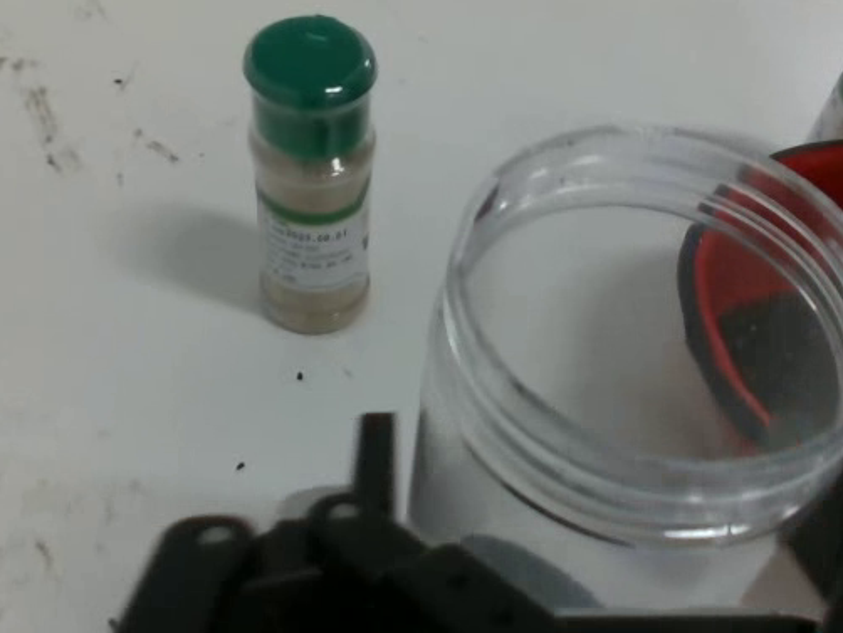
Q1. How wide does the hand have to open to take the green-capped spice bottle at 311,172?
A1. Approximately 0.034 m

